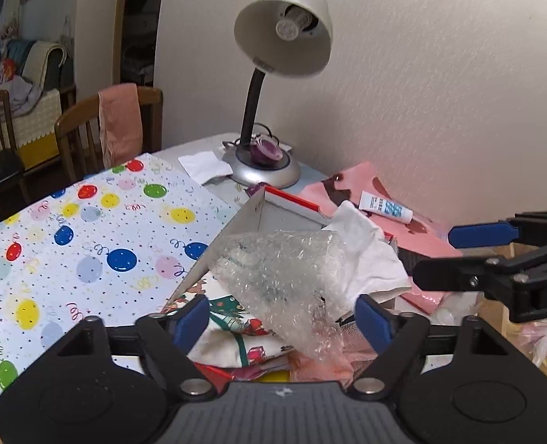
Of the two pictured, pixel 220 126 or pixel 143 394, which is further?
pixel 220 126

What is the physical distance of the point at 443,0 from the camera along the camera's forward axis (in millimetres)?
388

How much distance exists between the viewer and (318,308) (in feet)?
0.862

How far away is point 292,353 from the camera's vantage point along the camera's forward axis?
0.861ft

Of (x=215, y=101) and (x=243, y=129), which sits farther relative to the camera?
(x=215, y=101)

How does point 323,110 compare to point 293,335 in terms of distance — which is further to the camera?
point 323,110

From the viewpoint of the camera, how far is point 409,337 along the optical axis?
0.252 feet

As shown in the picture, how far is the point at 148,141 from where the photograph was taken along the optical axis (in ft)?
3.575

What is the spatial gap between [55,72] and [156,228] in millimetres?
1684

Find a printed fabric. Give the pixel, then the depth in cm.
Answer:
(238, 321), 22.0 cm

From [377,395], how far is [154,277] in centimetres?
39.2

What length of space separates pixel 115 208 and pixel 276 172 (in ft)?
1.076

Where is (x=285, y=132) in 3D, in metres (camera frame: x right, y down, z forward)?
(0.031, -0.240, 0.767)

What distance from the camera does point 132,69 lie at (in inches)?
102.48

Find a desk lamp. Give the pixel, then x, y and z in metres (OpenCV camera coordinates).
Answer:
[278, 65], at (0.006, -0.234, 0.397)

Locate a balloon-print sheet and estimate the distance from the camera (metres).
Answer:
(69, 242), 0.398 metres

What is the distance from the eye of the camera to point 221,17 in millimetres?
694

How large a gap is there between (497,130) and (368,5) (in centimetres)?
37.6

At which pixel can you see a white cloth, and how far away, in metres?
[369,254], 0.287 metres

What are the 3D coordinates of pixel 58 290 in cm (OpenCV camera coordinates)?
(-30.9, 9.6, 33.3)

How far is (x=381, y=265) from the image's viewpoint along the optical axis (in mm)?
277
